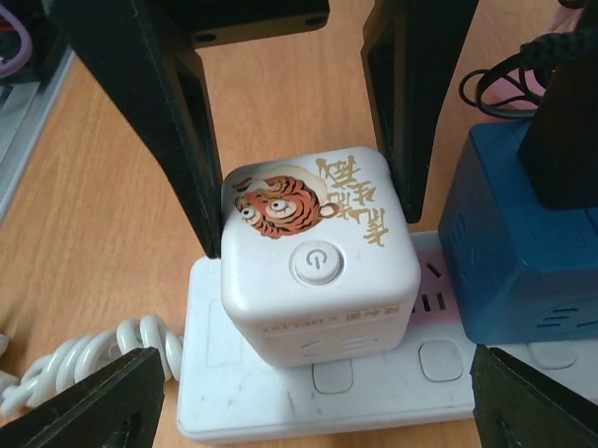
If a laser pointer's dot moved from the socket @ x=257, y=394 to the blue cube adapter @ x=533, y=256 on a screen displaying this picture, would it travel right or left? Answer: right
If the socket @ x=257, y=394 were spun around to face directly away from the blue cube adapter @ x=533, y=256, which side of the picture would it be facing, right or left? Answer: left
